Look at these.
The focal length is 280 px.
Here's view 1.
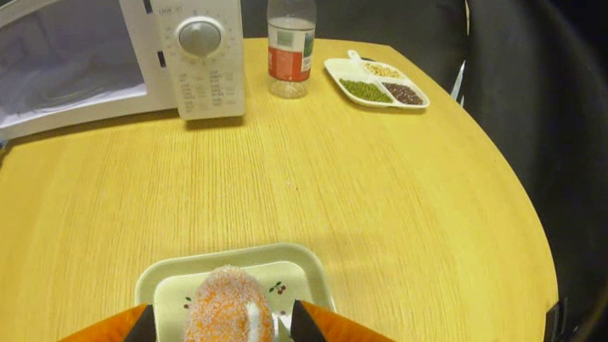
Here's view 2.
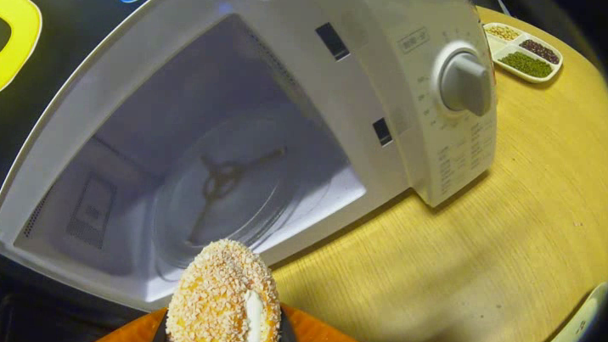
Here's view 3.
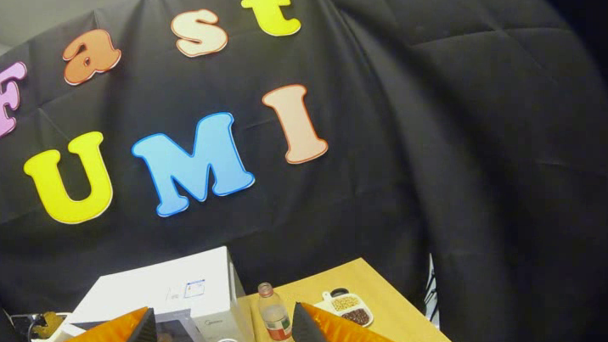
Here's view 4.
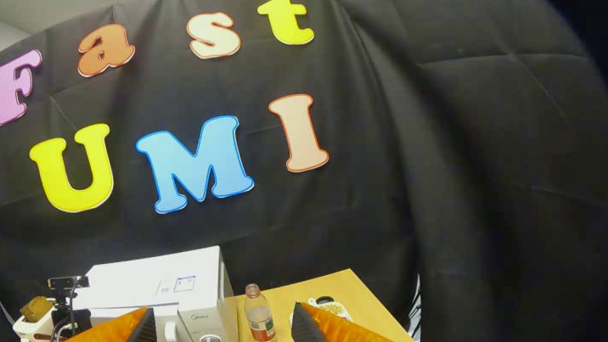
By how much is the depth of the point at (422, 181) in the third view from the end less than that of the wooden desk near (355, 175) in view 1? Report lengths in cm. 9.7 cm
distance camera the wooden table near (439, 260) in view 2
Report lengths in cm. 19.8 cm
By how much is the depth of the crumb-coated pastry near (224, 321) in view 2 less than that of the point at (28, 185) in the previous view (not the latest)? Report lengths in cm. 46.4 cm
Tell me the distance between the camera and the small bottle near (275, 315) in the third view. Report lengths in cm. 51.5 cm
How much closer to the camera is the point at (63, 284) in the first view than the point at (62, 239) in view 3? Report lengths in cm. 46.0 cm
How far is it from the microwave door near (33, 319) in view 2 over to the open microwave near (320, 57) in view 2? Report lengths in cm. 31.2 cm
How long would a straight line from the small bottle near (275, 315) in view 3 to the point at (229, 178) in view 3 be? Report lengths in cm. 50.4 cm
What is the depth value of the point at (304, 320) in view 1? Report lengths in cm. 13.0 cm
